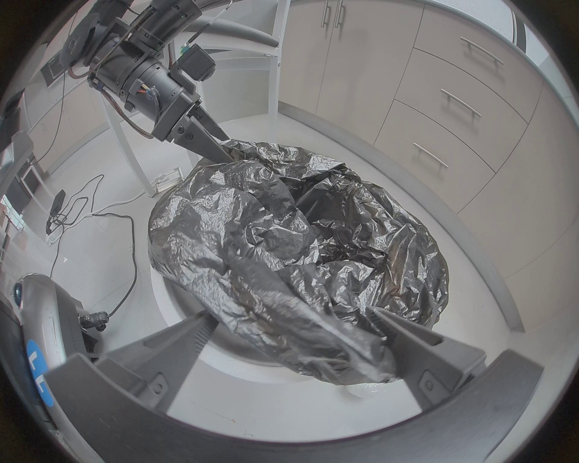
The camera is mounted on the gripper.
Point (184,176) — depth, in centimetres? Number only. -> 51.8
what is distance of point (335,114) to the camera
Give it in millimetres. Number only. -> 639
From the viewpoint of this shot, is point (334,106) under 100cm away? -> Yes
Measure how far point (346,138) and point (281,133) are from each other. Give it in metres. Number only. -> 0.356
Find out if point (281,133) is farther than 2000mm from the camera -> No
